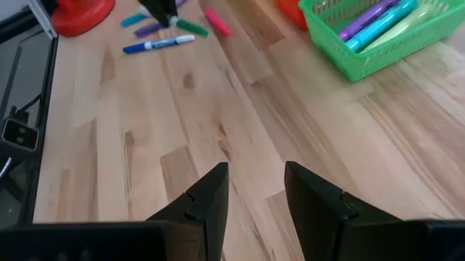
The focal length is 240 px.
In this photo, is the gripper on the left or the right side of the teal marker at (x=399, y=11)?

Left.

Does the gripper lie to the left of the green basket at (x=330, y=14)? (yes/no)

Yes.

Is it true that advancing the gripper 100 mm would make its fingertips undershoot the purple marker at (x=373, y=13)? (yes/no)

Yes.

